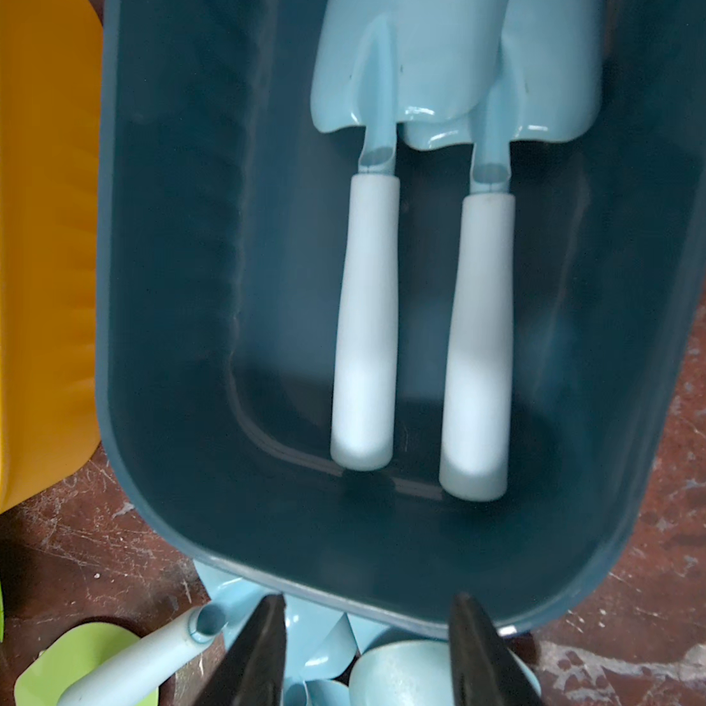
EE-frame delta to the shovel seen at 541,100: Right 5.4 cm, up 9.7 cm, forward 9.5 cm
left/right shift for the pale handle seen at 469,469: Right 3.7 cm
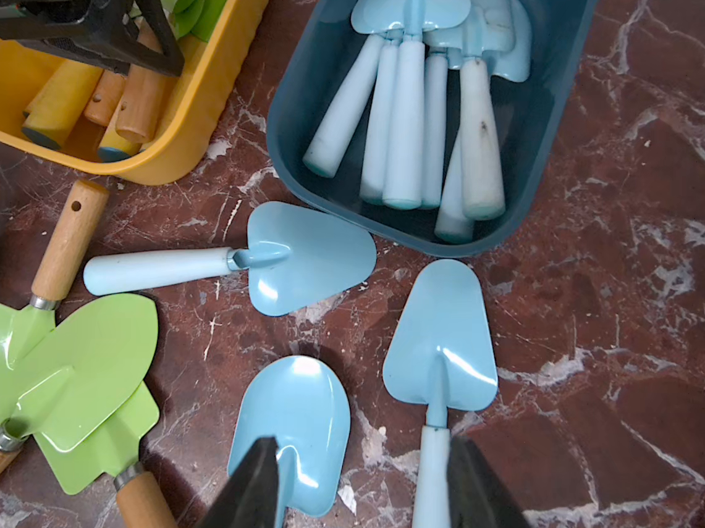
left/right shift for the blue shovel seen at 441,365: Right 5.2 cm
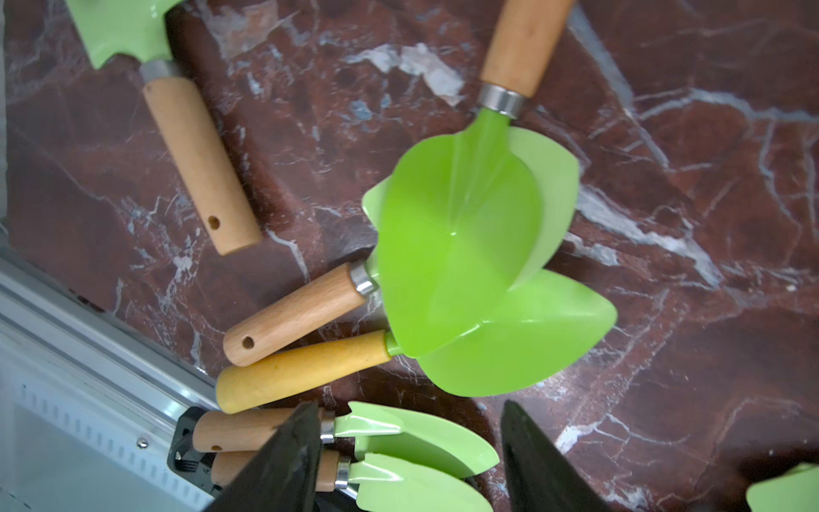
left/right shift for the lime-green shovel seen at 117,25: Left 13.5 cm
